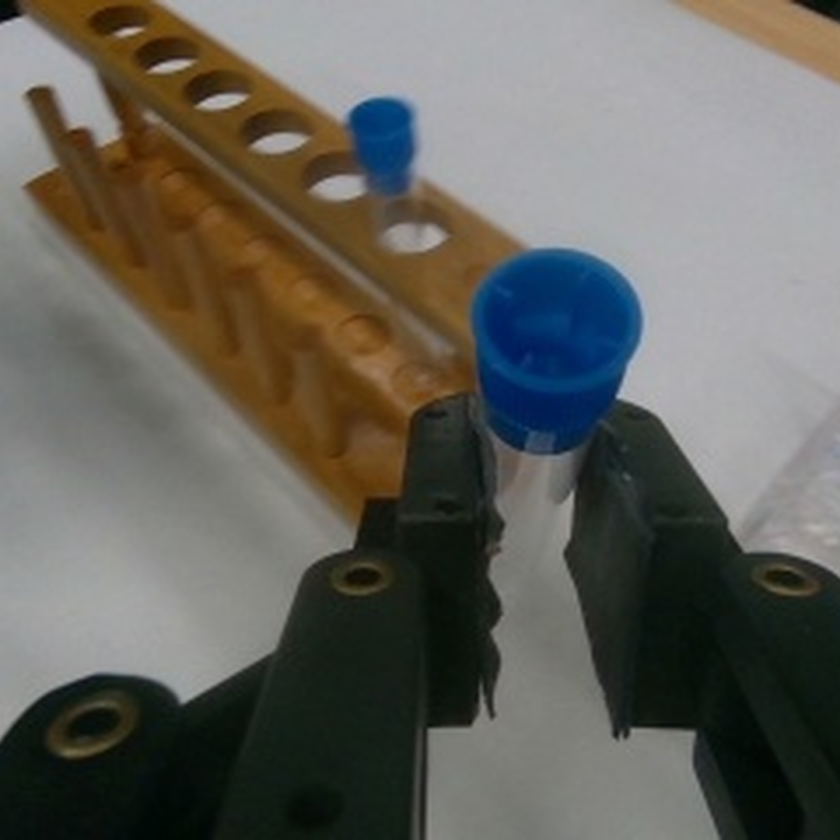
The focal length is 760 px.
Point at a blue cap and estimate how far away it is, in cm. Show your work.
Pixel: (554, 309)
Edges: (477, 351), (631, 351)
Size in the image = 631 − 477 = 154 px
Actual size ≈ 1.4 cm
Distance from the camera = focal length × actual size / size in the image = 760 × 1.4 / 154 = 6.9 cm
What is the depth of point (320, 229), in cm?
21.3
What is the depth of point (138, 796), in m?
0.051
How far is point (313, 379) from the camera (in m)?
0.216
